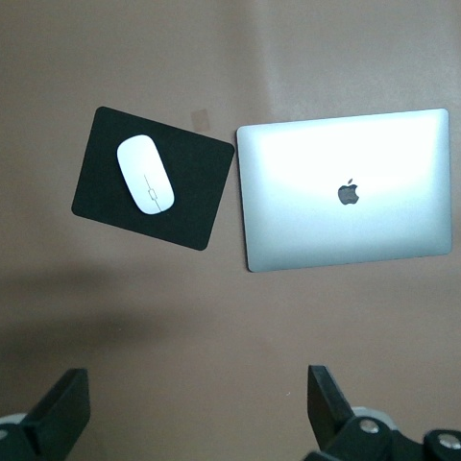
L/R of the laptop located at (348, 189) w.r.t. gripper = right
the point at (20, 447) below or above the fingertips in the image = below
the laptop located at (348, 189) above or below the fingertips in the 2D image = above
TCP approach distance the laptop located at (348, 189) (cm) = 38.1
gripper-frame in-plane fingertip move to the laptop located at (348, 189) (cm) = right 18.9 and up 9.4
